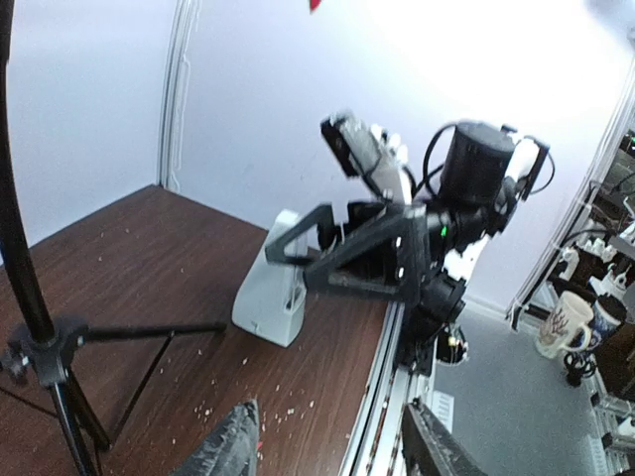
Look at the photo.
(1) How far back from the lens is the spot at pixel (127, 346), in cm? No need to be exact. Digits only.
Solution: 42
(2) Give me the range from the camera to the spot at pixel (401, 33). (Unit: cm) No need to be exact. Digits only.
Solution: 57
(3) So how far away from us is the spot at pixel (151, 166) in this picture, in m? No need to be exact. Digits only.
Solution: 0.82
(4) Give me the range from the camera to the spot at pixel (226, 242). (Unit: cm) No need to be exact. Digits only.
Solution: 71
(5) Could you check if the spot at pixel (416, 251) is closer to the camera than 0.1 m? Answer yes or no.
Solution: no
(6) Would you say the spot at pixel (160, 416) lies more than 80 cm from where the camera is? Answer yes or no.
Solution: no
